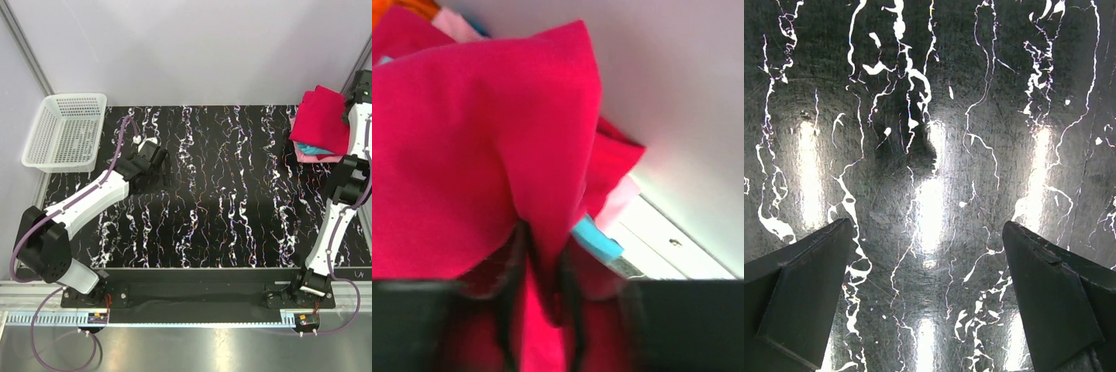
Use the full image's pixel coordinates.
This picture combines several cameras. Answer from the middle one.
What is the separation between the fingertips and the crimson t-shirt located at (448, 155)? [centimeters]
5.5
